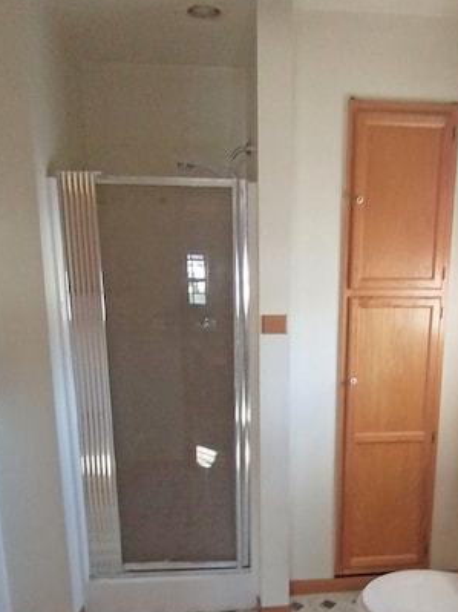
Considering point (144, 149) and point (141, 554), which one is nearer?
point (141, 554)

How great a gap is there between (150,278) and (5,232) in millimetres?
558

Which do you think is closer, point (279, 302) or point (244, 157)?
point (279, 302)

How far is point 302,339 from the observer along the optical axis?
8.30ft

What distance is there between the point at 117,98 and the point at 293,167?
1.19 meters

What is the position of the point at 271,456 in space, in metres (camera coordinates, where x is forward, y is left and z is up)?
(2.35, -0.18, -0.64)

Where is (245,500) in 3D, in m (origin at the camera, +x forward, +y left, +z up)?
(2.53, -0.08, -0.89)

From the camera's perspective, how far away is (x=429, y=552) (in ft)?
8.49

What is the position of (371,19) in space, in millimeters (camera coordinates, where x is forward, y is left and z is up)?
(2539, -584, 1096)

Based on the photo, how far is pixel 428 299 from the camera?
254cm

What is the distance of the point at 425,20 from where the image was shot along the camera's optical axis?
2545mm

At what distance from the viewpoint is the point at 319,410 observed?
8.36 ft

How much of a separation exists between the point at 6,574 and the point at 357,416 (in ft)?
5.36

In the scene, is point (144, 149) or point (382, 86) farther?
point (144, 149)

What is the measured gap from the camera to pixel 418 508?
258 centimetres

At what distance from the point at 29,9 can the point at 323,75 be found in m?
1.09

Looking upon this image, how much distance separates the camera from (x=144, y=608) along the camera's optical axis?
247 centimetres

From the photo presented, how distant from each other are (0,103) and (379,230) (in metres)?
1.49

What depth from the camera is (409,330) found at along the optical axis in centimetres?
255

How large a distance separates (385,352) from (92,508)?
1.47m

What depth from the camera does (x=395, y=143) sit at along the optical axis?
2536mm
